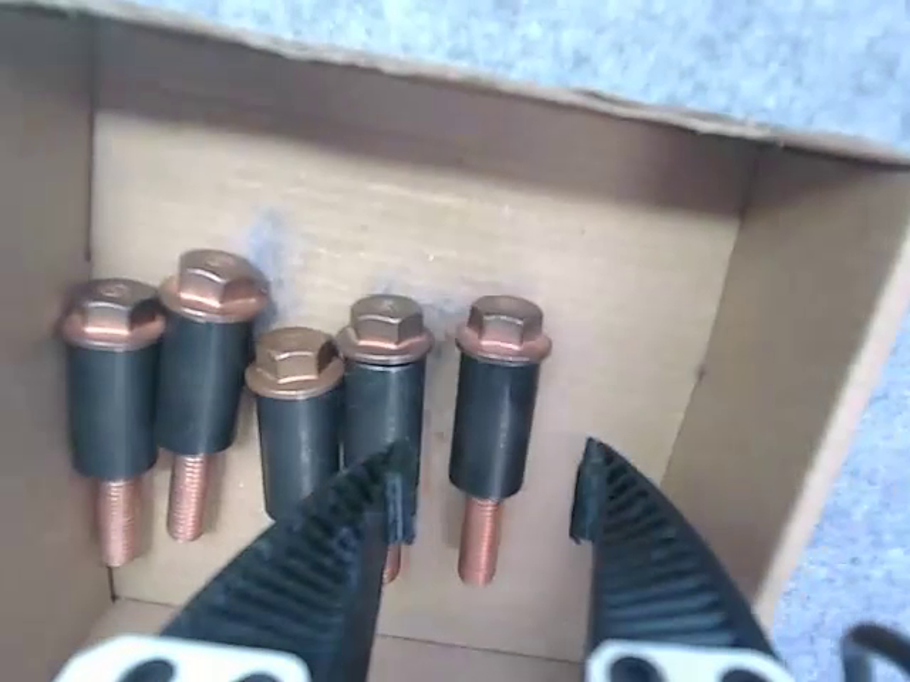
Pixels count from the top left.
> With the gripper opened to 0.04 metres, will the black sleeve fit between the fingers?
Yep.
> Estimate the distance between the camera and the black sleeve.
Approximately 0.136 metres.
